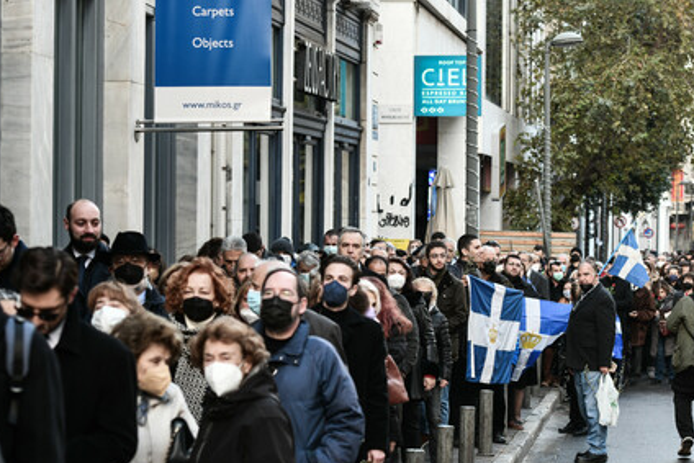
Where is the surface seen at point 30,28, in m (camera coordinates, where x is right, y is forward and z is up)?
(-2.60, 13.47, 1.67)

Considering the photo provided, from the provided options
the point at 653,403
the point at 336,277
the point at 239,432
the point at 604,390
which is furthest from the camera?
the point at 653,403

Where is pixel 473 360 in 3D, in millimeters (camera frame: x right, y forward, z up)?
(1224, 15611, -1248)

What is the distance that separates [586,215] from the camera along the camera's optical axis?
57357 millimetres

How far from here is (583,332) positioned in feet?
50.3

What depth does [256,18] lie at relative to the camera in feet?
49.2

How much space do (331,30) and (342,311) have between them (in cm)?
1763

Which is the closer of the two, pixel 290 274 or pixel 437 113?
pixel 290 274

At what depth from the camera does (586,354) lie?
1538 cm

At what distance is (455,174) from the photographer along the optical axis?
3940 centimetres

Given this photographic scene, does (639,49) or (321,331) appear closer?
(321,331)

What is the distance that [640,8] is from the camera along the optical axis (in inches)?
1748

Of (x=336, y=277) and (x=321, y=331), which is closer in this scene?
(x=321, y=331)

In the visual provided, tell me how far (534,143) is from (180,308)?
40053 mm

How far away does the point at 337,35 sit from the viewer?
2673 cm

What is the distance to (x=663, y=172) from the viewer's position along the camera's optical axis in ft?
162

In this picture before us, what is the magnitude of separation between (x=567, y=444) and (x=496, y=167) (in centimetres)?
2911

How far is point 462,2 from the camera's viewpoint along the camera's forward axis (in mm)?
40727

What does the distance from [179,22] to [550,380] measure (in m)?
9.82

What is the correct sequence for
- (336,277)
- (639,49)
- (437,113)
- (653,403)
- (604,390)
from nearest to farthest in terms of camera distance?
1. (336,277)
2. (604,390)
3. (653,403)
4. (437,113)
5. (639,49)

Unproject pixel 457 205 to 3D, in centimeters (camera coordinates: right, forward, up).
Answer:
(275, 4032, 65)

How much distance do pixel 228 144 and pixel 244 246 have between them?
298 inches

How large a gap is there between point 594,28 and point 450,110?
40.8ft
